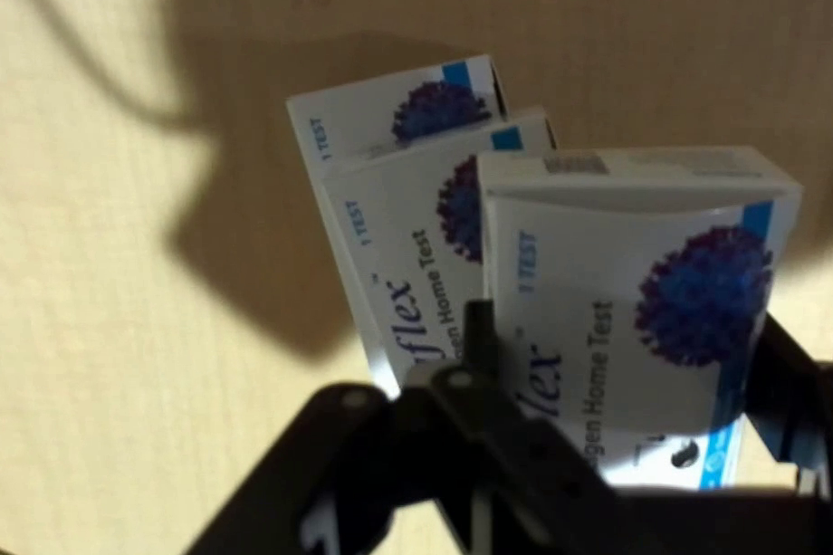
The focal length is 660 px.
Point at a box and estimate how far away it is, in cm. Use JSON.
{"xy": [634, 234], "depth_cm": 12.7}
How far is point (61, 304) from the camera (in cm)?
25.7
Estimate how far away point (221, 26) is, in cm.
22.7
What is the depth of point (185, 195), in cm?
24.5
